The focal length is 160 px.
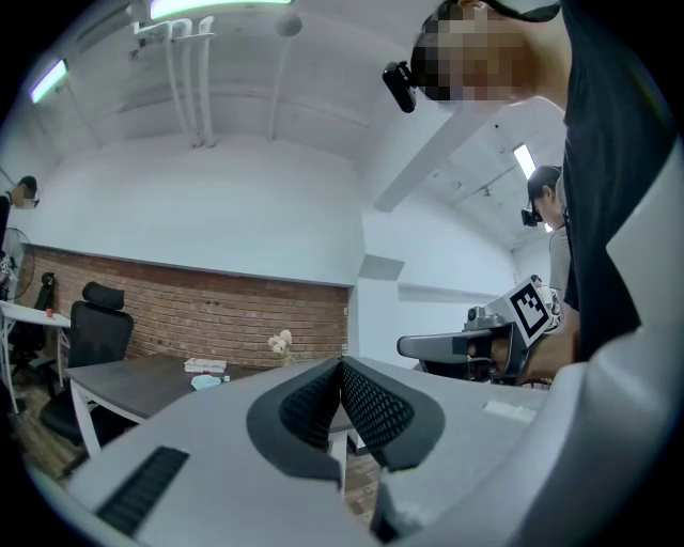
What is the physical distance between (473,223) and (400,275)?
267.8 cm

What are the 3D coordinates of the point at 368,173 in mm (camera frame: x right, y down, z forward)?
(292, -1091, 1554)

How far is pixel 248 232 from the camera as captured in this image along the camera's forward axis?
1.164 meters

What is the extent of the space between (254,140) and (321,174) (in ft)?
3.086

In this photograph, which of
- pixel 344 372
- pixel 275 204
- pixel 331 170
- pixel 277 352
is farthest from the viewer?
pixel 331 170

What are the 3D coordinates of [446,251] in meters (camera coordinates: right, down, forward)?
(1.422, -0.325, 1.957)

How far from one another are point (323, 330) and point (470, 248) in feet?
8.945

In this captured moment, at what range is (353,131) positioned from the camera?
1552mm

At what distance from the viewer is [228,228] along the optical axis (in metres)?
1.110

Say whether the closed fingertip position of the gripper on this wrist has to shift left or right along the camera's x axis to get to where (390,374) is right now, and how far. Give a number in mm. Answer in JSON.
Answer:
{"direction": "right", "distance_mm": 18}

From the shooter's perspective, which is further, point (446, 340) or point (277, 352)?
point (277, 352)

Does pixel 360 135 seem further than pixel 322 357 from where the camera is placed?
Yes

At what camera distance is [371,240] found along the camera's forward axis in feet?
4.215

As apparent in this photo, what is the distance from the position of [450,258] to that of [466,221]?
4.425 feet

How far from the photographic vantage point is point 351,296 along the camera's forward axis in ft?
4.634

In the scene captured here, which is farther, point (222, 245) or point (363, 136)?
point (363, 136)

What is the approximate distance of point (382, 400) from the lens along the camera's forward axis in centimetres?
6.2

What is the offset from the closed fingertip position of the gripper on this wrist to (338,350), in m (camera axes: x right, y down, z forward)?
(-0.030, 0.588, 1.193)

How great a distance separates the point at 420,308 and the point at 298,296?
1350 millimetres

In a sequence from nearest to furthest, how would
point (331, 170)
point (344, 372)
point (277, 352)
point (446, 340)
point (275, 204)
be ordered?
point (344, 372), point (446, 340), point (277, 352), point (275, 204), point (331, 170)

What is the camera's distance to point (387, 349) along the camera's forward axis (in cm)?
123.1

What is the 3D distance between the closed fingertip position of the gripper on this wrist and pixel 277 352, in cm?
83.1

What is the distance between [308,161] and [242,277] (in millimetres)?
1442

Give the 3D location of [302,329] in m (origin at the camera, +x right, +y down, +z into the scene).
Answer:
(-0.304, 0.436, 1.251)

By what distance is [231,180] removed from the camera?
4.001 ft

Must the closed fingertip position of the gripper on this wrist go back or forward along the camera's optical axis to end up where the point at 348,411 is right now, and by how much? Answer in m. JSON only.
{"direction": "back", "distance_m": 0.026}

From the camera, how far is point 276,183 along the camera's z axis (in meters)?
1.379
